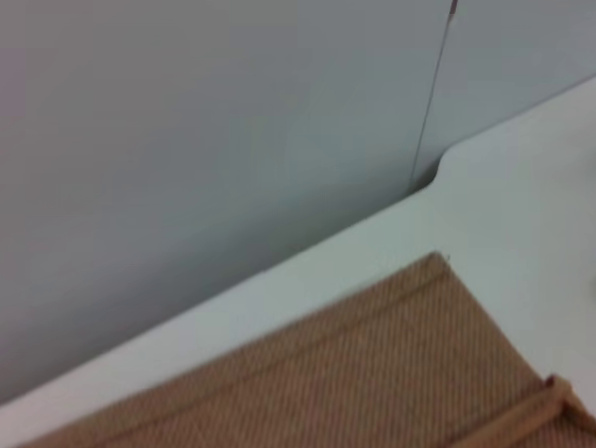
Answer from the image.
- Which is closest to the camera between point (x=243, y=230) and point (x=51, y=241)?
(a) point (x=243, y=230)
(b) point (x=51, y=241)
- b
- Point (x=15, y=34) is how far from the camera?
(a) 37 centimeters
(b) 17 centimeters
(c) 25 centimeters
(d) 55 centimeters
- c
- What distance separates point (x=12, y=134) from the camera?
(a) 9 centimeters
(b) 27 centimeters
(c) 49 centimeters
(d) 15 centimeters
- b
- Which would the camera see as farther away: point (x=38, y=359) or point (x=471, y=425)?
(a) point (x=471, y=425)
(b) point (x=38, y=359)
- b
